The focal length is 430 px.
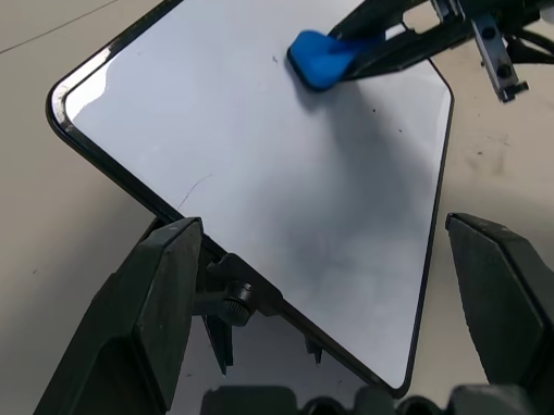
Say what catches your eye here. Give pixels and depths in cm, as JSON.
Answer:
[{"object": "whiteboard", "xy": [216, 136], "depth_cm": 17.7}]

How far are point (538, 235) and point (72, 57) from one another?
0.385 metres

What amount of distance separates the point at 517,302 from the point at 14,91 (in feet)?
1.204

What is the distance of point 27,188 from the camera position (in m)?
0.269

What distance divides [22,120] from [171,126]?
206 mm

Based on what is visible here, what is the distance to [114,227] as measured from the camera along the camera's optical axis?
254 millimetres

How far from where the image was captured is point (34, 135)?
11.83 inches

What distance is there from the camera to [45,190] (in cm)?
26.9

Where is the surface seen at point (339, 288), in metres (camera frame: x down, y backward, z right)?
(0.037, -0.197, 0.029)

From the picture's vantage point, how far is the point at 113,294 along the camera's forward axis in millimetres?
85

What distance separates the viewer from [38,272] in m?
0.232

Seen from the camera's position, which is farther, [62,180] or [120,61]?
[62,180]

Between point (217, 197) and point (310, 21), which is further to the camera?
point (310, 21)

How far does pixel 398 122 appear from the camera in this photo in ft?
0.952

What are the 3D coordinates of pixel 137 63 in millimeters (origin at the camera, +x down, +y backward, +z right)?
(-54, -162, -52)

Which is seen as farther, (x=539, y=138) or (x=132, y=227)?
(x=539, y=138)

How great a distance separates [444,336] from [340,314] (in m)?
0.073

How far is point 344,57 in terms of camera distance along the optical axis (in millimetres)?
235
